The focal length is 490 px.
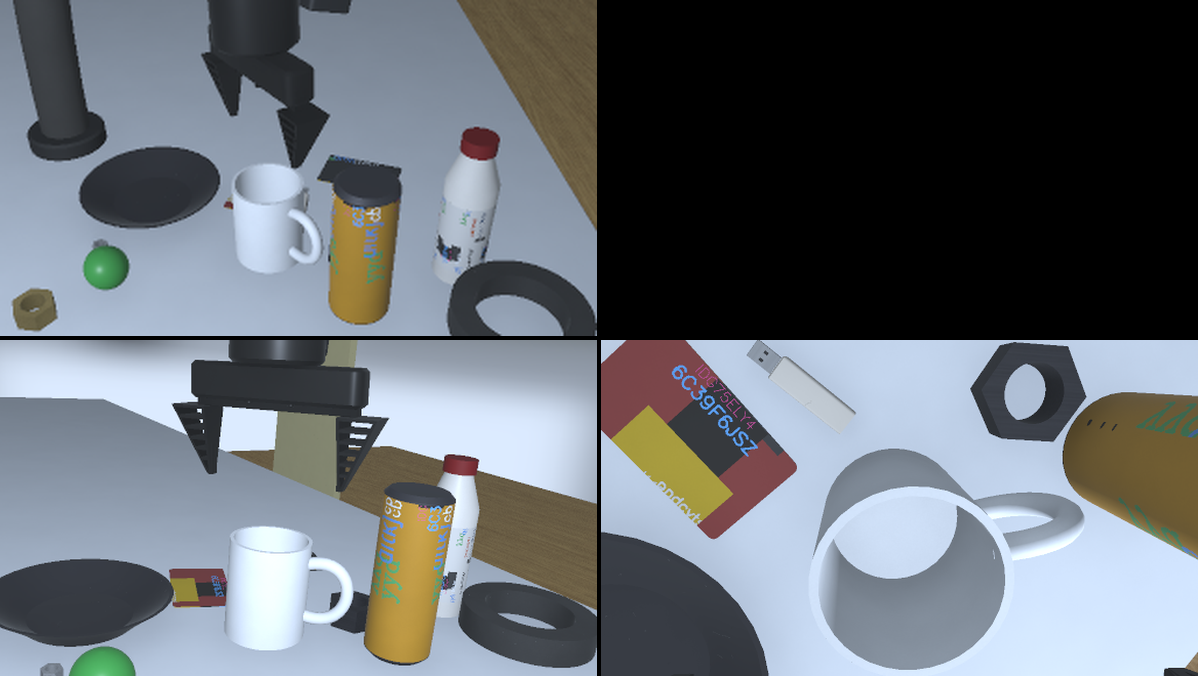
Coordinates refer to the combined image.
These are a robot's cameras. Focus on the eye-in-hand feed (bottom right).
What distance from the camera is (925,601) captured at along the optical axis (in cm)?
20.7

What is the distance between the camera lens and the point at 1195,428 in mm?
149

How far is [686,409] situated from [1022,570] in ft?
0.57

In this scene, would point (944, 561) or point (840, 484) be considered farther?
point (944, 561)

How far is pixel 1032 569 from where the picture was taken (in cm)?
24.5

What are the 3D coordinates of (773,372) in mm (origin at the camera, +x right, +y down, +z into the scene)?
(-51, -56, 199)

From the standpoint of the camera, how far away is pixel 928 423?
22.2 centimetres

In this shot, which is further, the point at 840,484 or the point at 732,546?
the point at 732,546

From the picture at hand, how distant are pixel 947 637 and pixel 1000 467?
90 mm

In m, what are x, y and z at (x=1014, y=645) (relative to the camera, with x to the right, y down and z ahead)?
(0.059, 0.072, 0.255)

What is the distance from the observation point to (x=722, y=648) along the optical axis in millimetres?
232

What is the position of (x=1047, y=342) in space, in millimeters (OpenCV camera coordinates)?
(65, -73, 217)

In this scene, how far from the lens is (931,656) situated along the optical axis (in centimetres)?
16.8

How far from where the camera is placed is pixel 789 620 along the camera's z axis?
0.24 meters

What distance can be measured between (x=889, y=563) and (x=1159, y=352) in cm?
15.5

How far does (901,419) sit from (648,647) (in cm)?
16.3

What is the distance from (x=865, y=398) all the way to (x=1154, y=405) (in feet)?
0.38

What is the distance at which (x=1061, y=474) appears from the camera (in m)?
0.23

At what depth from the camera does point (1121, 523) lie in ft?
0.80

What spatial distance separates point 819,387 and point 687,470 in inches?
2.80
